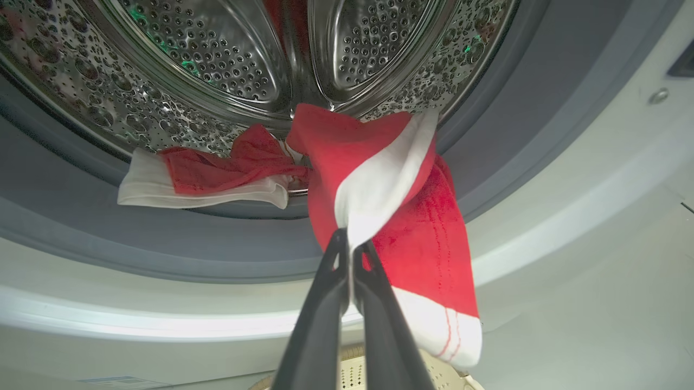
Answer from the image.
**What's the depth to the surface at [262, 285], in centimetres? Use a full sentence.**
Looking through the camera, the surface at [262, 285] is about 15.6 centimetres away.

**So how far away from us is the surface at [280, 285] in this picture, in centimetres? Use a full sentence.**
The distance between the lens and the surface at [280, 285] is 16.2 centimetres.

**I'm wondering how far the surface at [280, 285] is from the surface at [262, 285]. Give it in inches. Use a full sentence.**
The real-world distance between the surface at [262, 285] and the surface at [280, 285] is approximately 0.4 inches.

